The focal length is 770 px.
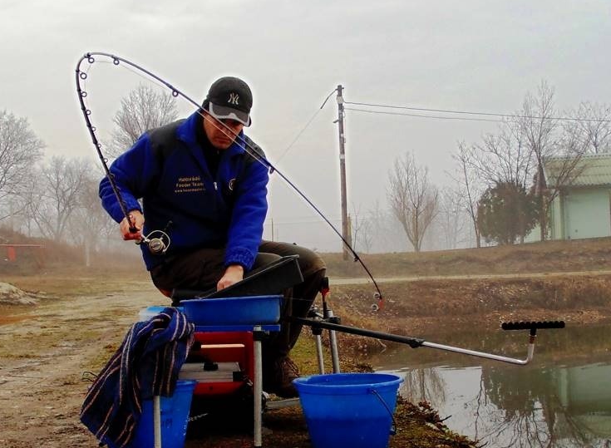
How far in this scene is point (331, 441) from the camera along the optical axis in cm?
389

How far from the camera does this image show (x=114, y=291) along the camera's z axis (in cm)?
2603

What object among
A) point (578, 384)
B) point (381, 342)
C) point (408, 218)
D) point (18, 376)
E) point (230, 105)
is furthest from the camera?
point (408, 218)

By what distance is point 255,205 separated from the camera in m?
4.45

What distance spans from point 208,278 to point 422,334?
11.2 meters

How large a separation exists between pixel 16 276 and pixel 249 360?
37.7 meters

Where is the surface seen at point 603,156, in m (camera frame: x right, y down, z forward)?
(14.97, -3.34, 40.09)

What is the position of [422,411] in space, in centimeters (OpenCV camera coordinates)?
(89, 143, 586)

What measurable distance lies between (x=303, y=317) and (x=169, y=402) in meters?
1.00

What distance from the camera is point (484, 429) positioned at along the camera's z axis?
630 cm

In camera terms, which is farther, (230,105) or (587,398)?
(587,398)

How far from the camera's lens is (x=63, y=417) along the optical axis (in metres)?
5.02

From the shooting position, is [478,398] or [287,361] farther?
[478,398]

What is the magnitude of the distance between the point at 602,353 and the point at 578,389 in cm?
359

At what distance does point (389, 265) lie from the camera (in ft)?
96.6

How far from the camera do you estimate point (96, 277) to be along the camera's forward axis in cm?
3809

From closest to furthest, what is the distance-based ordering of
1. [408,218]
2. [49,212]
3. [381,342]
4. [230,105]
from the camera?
[230,105]
[381,342]
[408,218]
[49,212]

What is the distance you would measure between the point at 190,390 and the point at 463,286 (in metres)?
17.8

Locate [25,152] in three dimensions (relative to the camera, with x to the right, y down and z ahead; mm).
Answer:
(-24350, -6218, 65735)

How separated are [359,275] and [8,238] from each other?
25455 millimetres

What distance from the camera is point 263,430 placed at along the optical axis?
15.0 ft

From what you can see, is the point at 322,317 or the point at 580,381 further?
the point at 580,381

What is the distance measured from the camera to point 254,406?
387 centimetres
